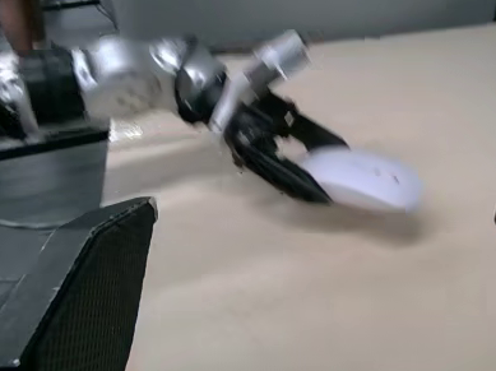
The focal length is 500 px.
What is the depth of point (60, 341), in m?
0.062
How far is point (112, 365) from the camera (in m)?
0.077
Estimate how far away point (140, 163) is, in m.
0.476
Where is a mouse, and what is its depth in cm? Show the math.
Location: (366, 180)
Opposite edges: (306, 170), (421, 189)
Size in pixels = sqrt((421 - 306)^2 + (189 - 170)^2) = 117 px
Actual size: about 9.2 cm
Distance = focal length * actual size / size in pixels = 500 * 9.2 / 117 = 39.3 cm
